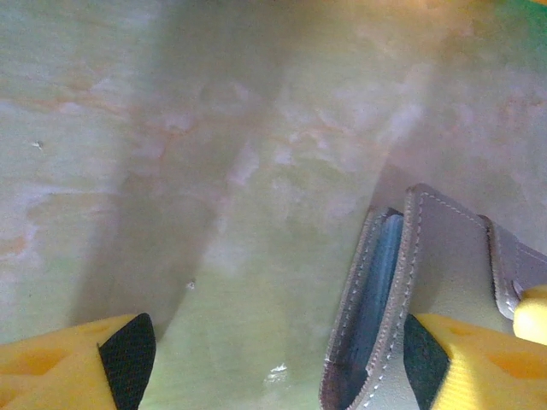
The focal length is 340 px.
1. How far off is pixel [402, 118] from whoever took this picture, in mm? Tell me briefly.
134 mm or so.
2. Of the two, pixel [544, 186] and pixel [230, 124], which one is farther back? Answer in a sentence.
Pixel [544, 186] lies farther out.
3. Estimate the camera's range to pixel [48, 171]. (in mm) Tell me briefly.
Roughly 86 mm.
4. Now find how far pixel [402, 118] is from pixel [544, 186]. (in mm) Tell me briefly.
Estimated: 98 mm.
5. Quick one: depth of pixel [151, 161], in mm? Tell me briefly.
Roughly 96 mm.
